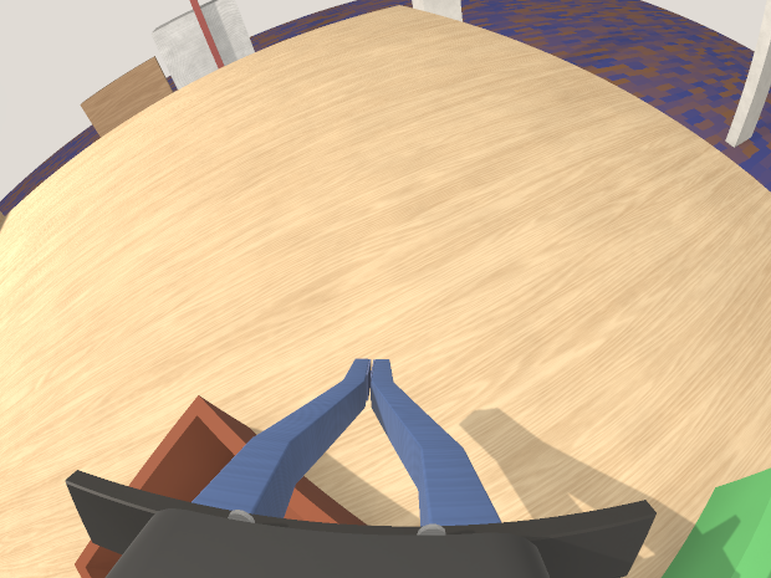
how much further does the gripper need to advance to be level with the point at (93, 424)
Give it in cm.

5.0 centimetres

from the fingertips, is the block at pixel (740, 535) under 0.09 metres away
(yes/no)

No

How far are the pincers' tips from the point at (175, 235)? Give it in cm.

29.3 centimetres

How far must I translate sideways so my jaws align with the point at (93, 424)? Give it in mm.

Left 236 millimetres

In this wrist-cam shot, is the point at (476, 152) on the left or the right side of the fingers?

Right

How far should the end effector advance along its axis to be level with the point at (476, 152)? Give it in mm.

192 millimetres

